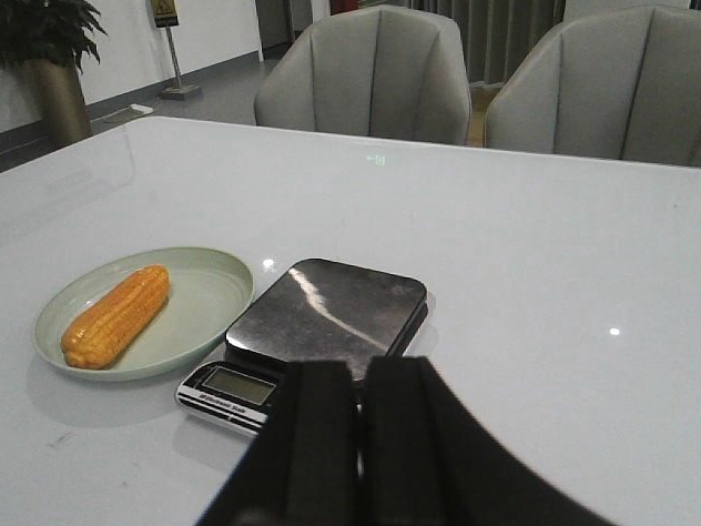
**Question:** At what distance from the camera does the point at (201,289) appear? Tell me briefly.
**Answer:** Maybe 56.3 centimetres.

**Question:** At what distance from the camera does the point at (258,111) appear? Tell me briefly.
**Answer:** Maybe 120.7 centimetres.

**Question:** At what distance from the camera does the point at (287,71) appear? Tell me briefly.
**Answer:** Maybe 119.9 centimetres.

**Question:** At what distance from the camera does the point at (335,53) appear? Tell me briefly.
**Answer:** Maybe 120.7 centimetres.

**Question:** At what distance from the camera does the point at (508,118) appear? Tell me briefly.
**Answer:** Maybe 103.6 centimetres.

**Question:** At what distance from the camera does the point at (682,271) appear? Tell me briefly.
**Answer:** Maybe 55.0 centimetres.

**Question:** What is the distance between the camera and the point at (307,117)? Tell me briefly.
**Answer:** 124.0 centimetres from the camera.

